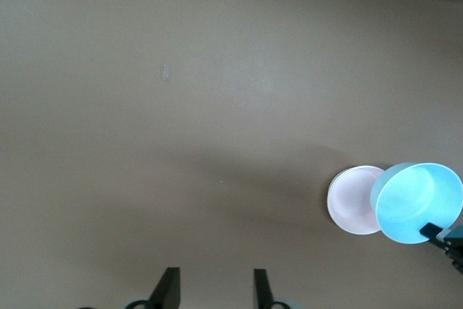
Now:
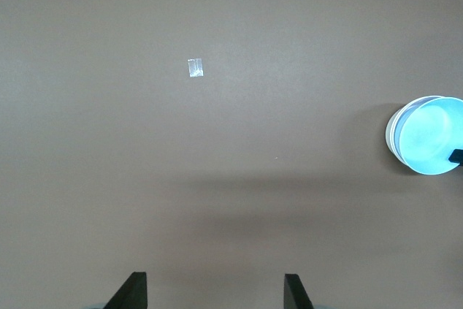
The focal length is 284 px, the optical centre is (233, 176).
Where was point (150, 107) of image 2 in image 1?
[113, 100]
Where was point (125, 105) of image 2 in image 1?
[90, 91]
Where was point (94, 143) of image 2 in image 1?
[51, 119]
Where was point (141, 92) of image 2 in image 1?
[107, 83]
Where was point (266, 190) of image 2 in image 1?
[206, 207]
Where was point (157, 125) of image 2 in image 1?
[116, 119]
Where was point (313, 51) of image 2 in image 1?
[280, 90]
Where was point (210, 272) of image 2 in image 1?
[137, 269]
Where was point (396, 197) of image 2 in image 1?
[324, 245]
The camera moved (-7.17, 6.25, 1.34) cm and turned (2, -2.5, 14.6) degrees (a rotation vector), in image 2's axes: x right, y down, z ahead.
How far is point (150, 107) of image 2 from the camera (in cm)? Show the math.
In image 1: (113, 100)
Lens distortion: small
Without the rotation = (113, 100) rotated by (-2, 2.5, -14.6) degrees = (114, 142)
Parallax in x = 114 - 150 = -36 px
Pixels from centre = 114 - 233 = -119 px
Depth = (focal length * move right - pixels from centre * move ahead) / parallax = (284 * (-7.17) - (-119) * 1.34) / (-36) = (-2036.28 - (-159.46)) / (-36) = -1876.82 / (-36) = 52.1 cm
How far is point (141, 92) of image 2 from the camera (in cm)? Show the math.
In image 1: (107, 83)
Lens distortion: small
Without the rotation = (107, 83) rotated by (-2, 2.5, -14.6) degrees = (105, 128)
Parallax in x = 105 - 141 = -36 px
Pixels from centre = 105 - 233 = -128 px
Depth = (focal length * move right - pixels from centre * move ahead) / parallax = (284 * (-7.17) - (-128) * 1.34) / (-36) = (-2036.28 - (-171.52)) / (-36) = -1864.76 / (-36) = 51.8 cm
